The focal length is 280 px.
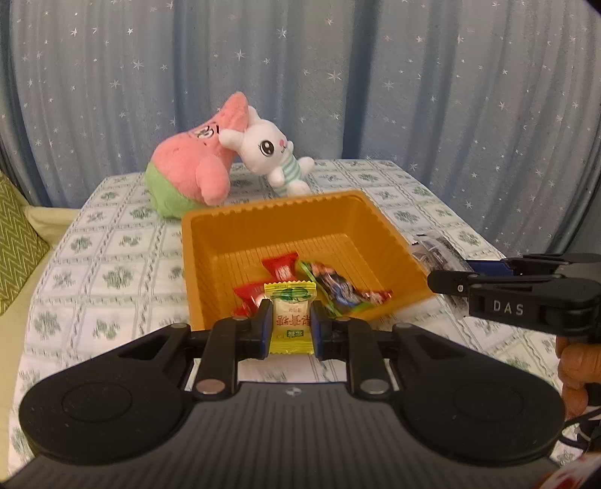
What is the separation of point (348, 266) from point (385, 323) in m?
0.10

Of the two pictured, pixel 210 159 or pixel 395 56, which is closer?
pixel 210 159

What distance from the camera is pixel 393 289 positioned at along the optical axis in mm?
355

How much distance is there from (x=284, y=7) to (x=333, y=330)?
0.78 metres

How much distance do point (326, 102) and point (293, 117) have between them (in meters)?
0.11

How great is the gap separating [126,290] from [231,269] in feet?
0.51

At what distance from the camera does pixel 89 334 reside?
267 millimetres

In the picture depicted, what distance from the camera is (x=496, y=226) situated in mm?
1006

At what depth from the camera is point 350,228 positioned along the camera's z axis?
440 mm

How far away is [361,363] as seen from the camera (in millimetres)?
70

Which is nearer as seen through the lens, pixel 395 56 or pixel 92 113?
pixel 395 56

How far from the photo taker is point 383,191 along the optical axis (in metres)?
0.60

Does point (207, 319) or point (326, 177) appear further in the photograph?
point (326, 177)

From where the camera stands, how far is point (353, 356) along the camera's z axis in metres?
0.07

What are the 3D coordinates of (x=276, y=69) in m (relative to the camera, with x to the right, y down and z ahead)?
(-0.045, -0.459, 0.662)

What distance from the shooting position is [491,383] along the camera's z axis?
0.166 feet

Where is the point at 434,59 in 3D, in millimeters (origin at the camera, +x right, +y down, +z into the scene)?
(418, -526, 622)

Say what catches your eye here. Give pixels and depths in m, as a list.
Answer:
- pink star plush (195, 166): 0.409 m
- small yellow-and-white wrapped candy (290, 318): 0.146 m
- white bunny plush (271, 154): 0.469 m
- square orange plastic tray (210, 241): 0.379 m
